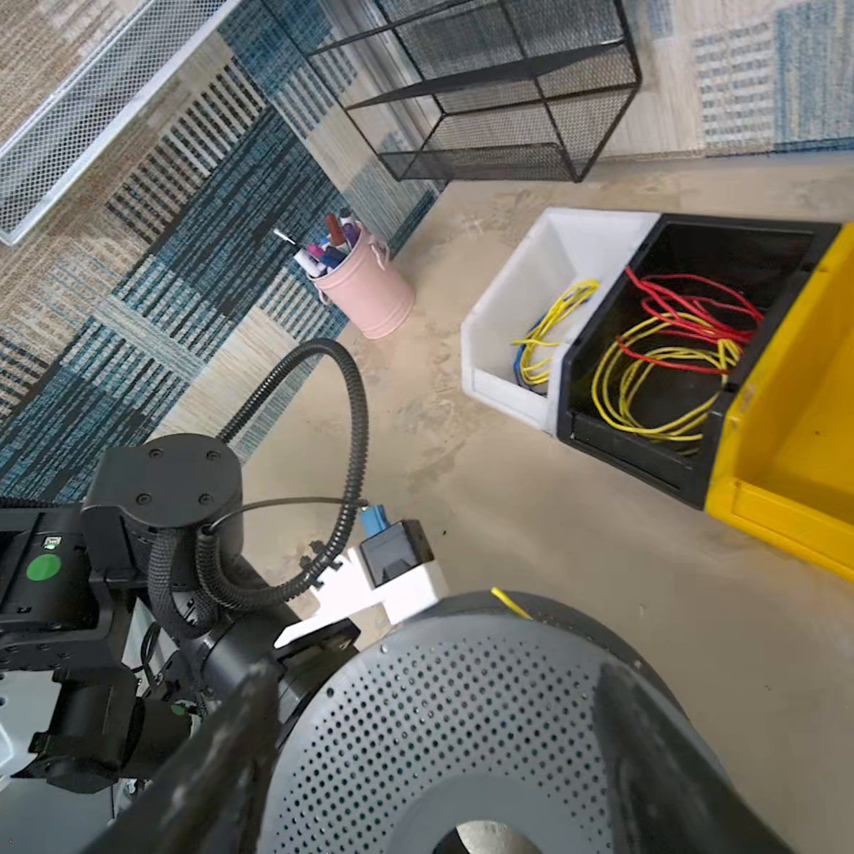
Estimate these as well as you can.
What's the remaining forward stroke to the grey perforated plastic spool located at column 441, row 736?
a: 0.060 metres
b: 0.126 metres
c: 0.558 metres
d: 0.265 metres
a
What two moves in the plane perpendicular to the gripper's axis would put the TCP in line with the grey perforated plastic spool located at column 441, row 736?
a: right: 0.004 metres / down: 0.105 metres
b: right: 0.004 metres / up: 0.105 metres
a
